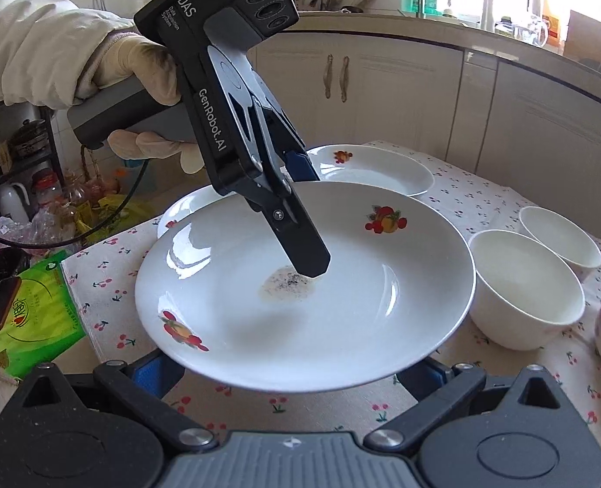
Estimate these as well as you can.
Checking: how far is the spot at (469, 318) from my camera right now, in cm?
The depth of the spot at (469, 318) is 23.8 centimetres.
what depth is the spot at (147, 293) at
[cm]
In camera coordinates, the spot at (147, 293) has a depth of 13.2 centimetres.
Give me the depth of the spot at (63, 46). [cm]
The camera sees the spot at (63, 46) at a depth of 16.3 centimetres.
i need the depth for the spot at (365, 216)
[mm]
From where the picture was taken, the spot at (365, 216) is about 206 millimetres away.
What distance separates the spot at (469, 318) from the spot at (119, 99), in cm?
The distance of the spot at (469, 318) from the spot at (119, 99) is about 31.4 centimetres.
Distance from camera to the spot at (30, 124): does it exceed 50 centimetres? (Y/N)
Y
